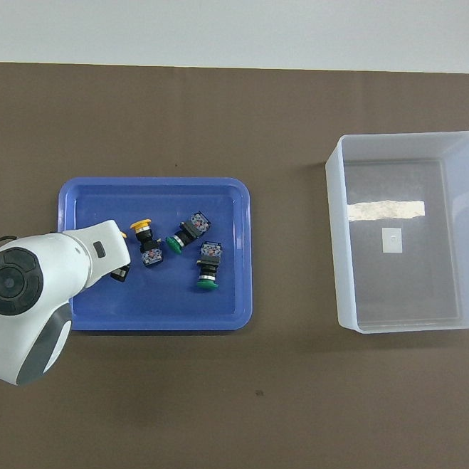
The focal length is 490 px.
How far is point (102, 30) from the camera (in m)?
0.941
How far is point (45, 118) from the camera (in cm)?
91.5
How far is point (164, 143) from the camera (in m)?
0.908
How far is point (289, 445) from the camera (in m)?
0.843
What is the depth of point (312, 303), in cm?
87.2
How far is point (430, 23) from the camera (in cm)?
95.6
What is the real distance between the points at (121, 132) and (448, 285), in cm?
65.7
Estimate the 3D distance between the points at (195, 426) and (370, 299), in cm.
38.3
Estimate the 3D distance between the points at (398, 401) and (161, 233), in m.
0.508
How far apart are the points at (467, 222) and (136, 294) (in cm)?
60.7
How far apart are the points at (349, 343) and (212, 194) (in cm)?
36.0
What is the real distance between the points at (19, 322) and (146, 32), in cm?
66.4
